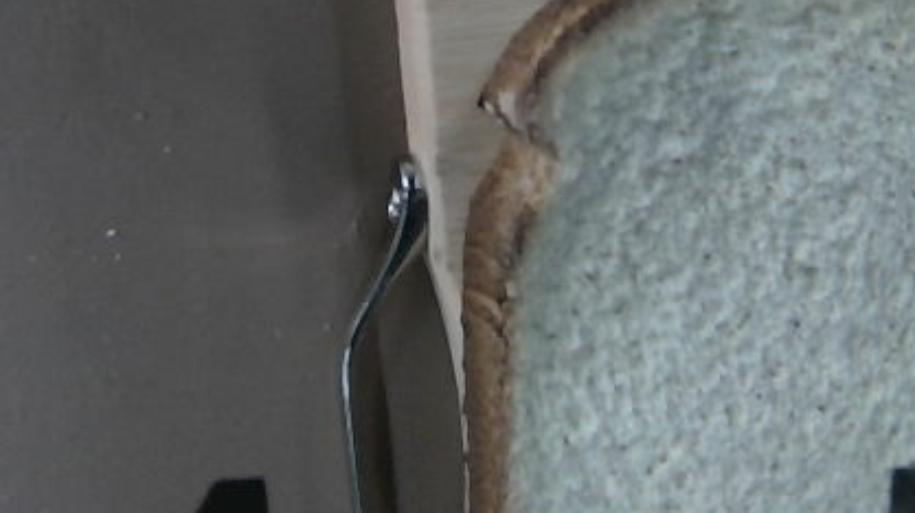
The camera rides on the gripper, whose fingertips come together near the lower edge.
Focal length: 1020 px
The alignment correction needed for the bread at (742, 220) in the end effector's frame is 3.1 centimeters right and 3.9 centimeters up.
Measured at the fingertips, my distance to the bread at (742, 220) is 5.5 centimeters.
